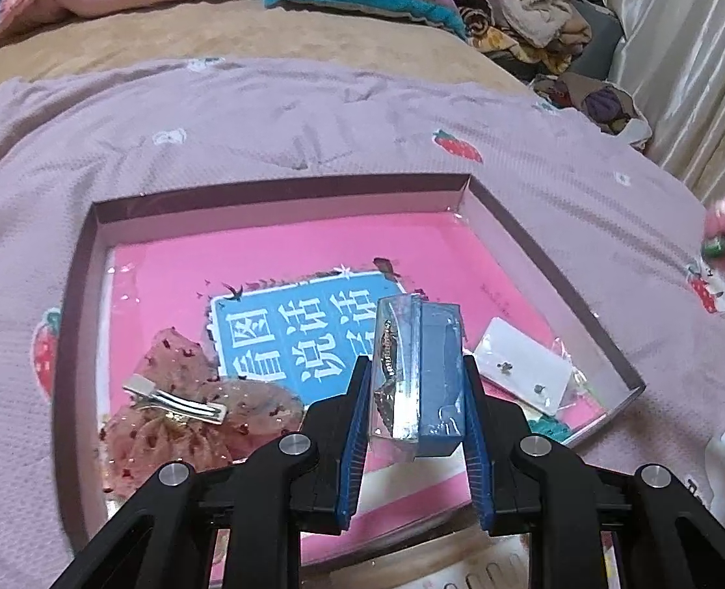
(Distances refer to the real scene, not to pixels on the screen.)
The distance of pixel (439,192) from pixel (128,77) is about 430 millimeters.
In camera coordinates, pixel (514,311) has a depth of 274 millimeters.
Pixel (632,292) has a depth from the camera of 317 millimeters.
